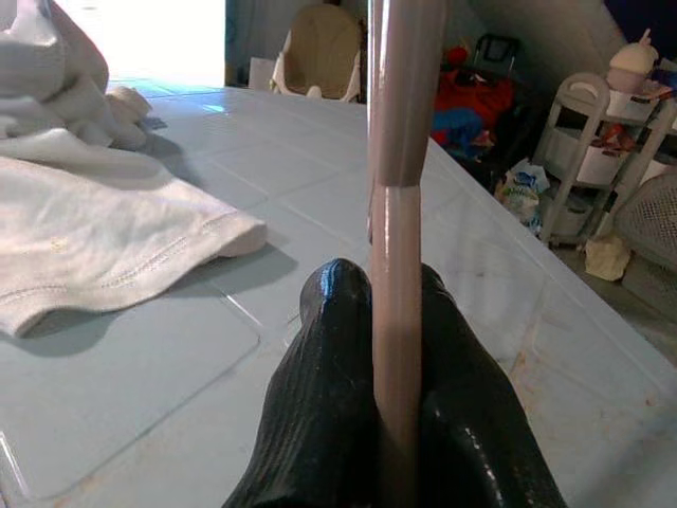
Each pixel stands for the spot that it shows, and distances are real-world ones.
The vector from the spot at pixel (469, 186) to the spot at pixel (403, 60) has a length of 44.7 cm.
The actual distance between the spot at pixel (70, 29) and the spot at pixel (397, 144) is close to 36.2 cm.
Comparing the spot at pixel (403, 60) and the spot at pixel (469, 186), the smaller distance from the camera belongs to the spot at pixel (403, 60).
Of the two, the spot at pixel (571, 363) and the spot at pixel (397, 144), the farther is the spot at pixel (571, 363).
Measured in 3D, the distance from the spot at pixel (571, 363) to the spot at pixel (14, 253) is 31.0 cm.
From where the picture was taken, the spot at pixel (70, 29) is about 31.9 cm away.
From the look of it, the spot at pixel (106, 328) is 19.8 cm from the camera.
